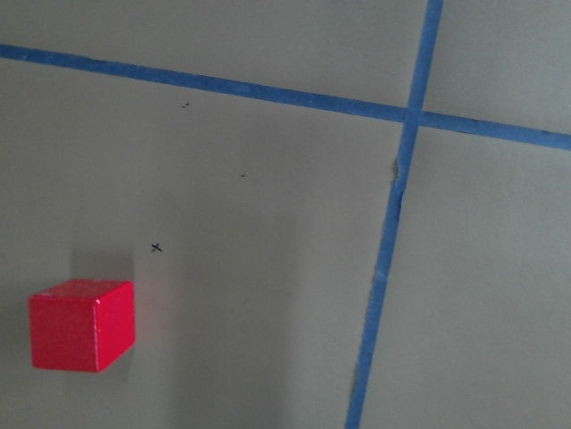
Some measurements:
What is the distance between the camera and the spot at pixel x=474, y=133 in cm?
about 28.2 cm

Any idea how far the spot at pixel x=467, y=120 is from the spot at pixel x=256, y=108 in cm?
about 14.6 cm

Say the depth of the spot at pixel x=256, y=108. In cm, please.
about 29.4 cm

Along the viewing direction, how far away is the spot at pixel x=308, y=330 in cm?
about 30.4 cm

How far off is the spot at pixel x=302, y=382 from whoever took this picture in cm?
about 30.8 cm

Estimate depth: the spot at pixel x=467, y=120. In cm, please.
about 28.2 cm

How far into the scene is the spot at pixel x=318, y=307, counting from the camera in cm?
about 30.2 cm

